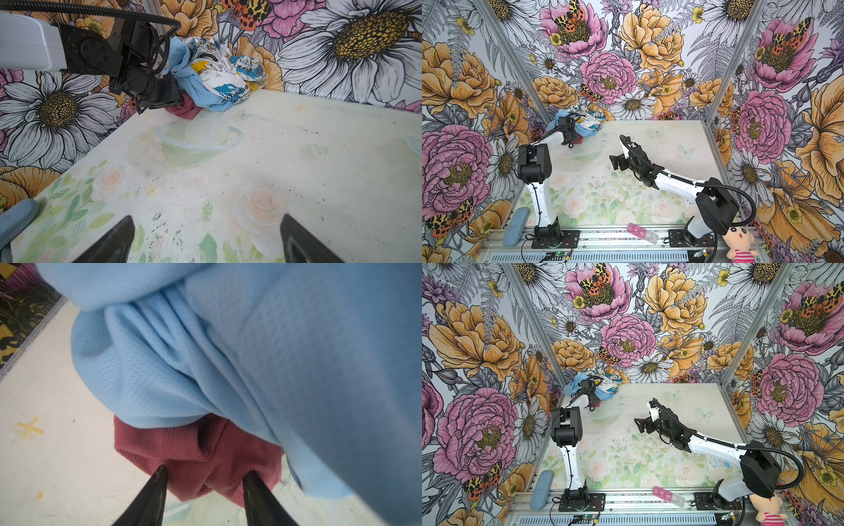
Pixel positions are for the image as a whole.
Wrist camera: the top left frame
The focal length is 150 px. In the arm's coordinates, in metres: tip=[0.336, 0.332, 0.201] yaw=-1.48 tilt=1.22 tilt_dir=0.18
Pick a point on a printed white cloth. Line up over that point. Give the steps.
Printed white cloth: pixel (223, 68)
Going straight down, the gripper lands at: (234, 258)
Gap right in the picture ≈ 0.035 m (as if seen from straight overhead; perspective puts the point's pixel left of the landing spot)
Gap up in the picture ≈ 0.407 m
Picture right, in the arm's axes = (cos(yaw), sin(yaw)) = (cos(-1.48), sin(-1.48)) = (0.091, -0.996)
Picture up, in the arm's axes = (-sin(yaw), cos(yaw)) = (0.996, 0.091)
Move = gap right × picture right + gap up × picture up = 0.035 × (0.091, -0.996) + 0.407 × (0.996, 0.091) = (0.409, 0.002) m
Target = tip + move = (0.336, 0.332) + (0.409, 0.002) = (0.745, 0.334) m
Distance to move = √(0.409² + 0.002²) = 0.409 m
Lined up to begin with (within 0.02 m)? 0.409 ≥ 0.02, so no
